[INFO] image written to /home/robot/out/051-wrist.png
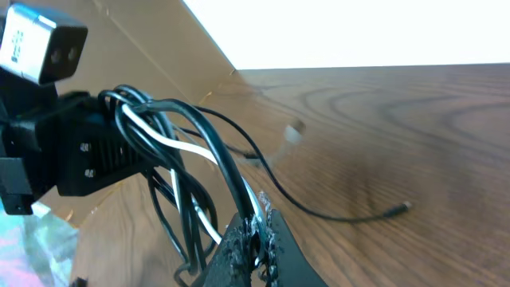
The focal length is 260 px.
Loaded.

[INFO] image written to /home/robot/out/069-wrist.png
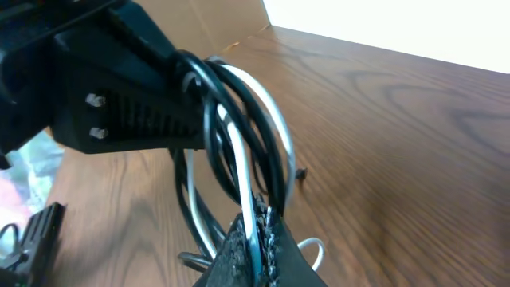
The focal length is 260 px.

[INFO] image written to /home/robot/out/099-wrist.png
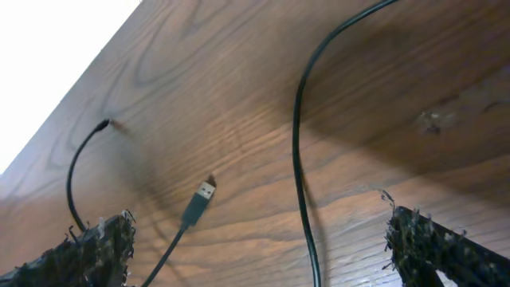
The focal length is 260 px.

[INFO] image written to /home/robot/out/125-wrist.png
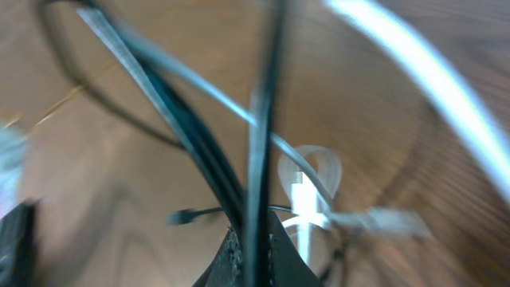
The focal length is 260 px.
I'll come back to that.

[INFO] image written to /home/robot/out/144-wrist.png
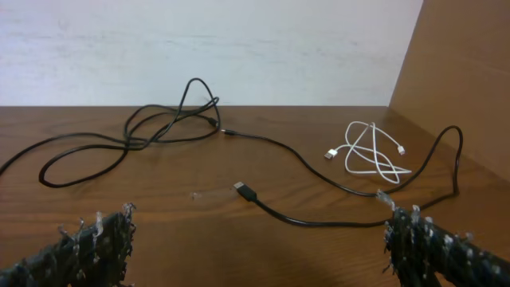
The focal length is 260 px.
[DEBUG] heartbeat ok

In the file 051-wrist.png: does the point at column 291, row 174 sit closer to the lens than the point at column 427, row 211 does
nope
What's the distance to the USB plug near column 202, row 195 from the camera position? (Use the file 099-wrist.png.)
around 24.6 centimetres
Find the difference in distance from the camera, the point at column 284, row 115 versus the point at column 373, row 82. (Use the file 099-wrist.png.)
around 3.6 centimetres
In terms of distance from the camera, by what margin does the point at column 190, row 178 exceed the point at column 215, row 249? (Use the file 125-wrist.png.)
around 7.4 centimetres
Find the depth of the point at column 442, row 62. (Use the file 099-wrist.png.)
around 15.1 centimetres
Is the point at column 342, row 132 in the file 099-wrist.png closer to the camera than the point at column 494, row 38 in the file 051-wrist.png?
yep
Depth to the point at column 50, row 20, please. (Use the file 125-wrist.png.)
around 64.1 centimetres
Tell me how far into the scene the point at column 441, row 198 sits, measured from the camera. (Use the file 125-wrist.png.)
around 21.8 centimetres
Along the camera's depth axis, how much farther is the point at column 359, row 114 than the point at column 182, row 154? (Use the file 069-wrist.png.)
around 26.3 centimetres
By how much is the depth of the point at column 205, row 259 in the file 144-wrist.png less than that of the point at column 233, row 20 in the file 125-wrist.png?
30.3 centimetres
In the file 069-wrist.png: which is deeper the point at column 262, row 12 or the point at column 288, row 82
the point at column 262, row 12
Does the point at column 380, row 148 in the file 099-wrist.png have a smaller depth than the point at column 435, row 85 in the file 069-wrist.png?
yep
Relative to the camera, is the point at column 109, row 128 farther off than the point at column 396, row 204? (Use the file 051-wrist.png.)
nope
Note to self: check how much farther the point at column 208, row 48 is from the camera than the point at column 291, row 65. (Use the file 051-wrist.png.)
around 25.2 centimetres
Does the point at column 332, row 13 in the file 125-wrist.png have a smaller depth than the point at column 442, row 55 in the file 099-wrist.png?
nope
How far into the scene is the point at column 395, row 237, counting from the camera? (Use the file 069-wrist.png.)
around 25.6 centimetres
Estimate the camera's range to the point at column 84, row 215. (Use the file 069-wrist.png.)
around 49.9 centimetres
